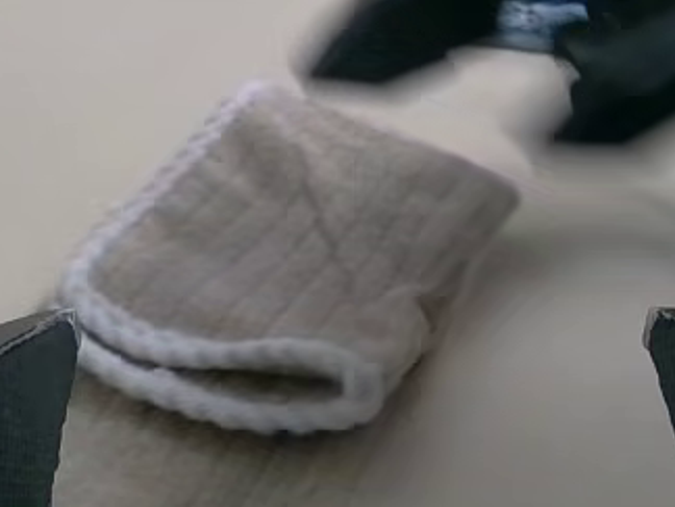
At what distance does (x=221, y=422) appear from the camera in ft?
0.727

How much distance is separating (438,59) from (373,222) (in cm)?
8.6

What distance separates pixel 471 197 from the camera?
0.320 m

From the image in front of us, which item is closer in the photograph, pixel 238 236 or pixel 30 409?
pixel 30 409

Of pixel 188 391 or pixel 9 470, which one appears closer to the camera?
pixel 9 470

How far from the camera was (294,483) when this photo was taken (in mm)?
210

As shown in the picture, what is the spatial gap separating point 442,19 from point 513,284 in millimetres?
99

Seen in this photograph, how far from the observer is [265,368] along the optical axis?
0.231m

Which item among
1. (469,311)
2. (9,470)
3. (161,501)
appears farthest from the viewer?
(469,311)

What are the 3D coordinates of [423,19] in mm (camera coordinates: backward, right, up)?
(-228, 24, 64)

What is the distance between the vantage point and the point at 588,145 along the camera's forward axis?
0.528 feet

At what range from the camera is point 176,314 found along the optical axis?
0.260 meters

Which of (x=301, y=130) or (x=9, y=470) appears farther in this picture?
(x=301, y=130)

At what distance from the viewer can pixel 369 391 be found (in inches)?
8.88

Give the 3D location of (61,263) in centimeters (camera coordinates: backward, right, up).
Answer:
(-28.4, -9.7, -0.4)

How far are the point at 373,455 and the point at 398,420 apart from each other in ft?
0.049

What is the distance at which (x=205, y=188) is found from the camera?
1.016 ft

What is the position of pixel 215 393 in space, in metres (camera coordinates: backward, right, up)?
(-0.229, -0.034, -0.039)

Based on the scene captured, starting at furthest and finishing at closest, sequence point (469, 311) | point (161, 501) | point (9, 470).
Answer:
point (469, 311), point (161, 501), point (9, 470)

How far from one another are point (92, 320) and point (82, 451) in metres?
0.048

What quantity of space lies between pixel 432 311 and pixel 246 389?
7.0 centimetres

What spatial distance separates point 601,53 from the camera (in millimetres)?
157

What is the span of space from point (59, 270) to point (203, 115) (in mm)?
131
